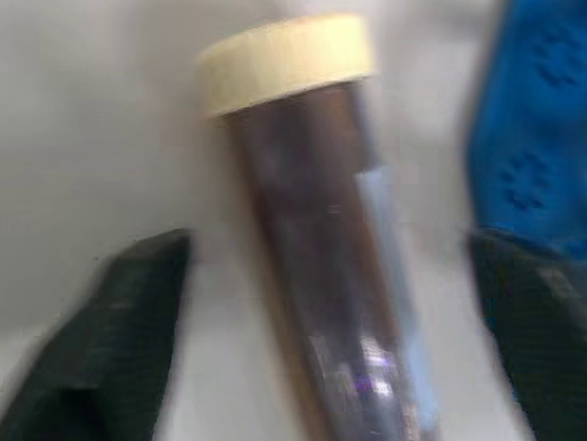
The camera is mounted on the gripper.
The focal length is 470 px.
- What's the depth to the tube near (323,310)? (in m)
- Depth: 0.094 meters.
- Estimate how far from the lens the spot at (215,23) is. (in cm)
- About 9.8 centimeters.
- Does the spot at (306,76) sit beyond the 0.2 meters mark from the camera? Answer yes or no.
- no
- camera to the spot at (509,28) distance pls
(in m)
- Roughly 0.111 meters.
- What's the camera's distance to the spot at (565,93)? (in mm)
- It's 111 millimeters away.
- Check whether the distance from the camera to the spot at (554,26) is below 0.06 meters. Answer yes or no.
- no
